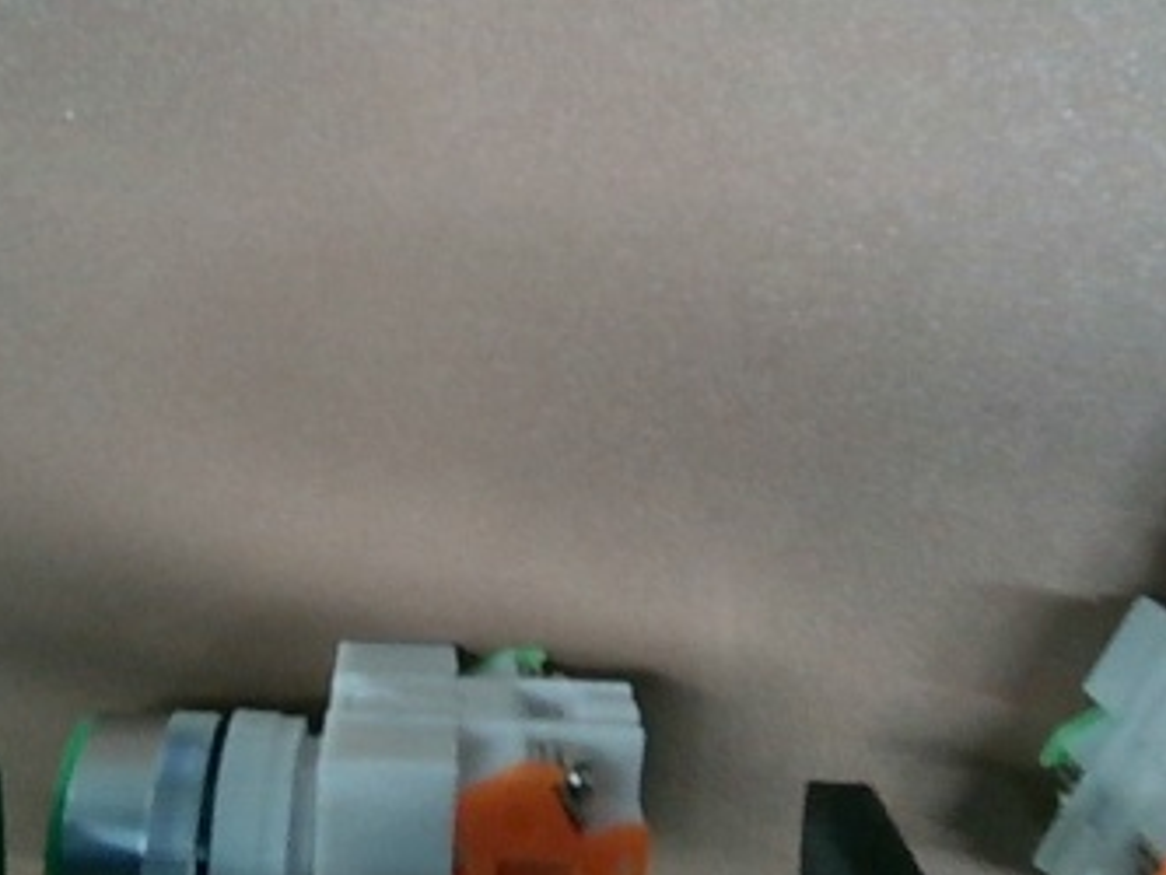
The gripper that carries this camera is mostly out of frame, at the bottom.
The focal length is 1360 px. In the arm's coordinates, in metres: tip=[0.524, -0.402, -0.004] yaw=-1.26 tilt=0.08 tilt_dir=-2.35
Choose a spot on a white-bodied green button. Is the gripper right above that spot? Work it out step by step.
White-bodied green button: at (358, 859)
Going straight down, the gripper lands at: (405, 860)
Error right in the picture: about -0.004 m
Error up in the picture: about 0.017 m
Picture right, in the arm's axes = (cos(yaw), sin(yaw)) = (cos(-1.26), sin(-1.26)) = (0.306, -0.952)
Picture up, in the arm's axes = (-sin(yaw), cos(yaw)) = (0.952, 0.306)
Move = error right * picture right + error up * picture up = -0.004 * (0.306, -0.952) + 0.017 * (0.952, 0.306) = (0.015, 0.009) m
Target = tip + move = (0.524, -0.402) + (0.015, 0.009) = (0.539, -0.393) m
Distance to move = sqrt(0.015^2 + 0.009^2) = 0.017 m
Lined up (within 0.02 m)? 0.017 < 0.02, so yes
